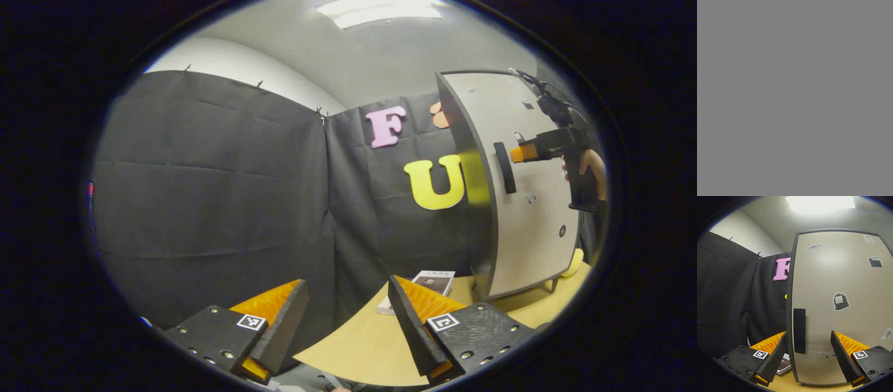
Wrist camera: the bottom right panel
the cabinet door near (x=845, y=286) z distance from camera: 19 centimeters
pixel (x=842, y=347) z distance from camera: 7 centimeters
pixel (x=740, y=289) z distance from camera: 108 centimeters
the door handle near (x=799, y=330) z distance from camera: 20 centimeters
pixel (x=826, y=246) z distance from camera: 24 centimeters
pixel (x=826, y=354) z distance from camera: 17 centimeters
